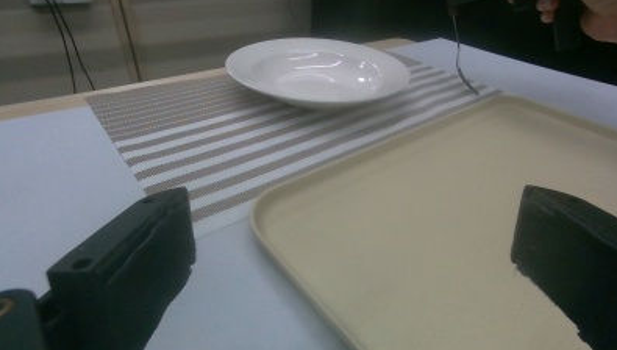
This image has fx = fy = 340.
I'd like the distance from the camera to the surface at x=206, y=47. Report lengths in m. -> 1.533 metres.
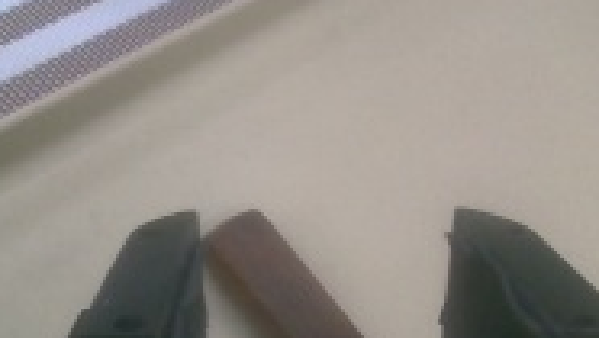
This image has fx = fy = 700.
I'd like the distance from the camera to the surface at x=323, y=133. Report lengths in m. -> 0.183 metres.
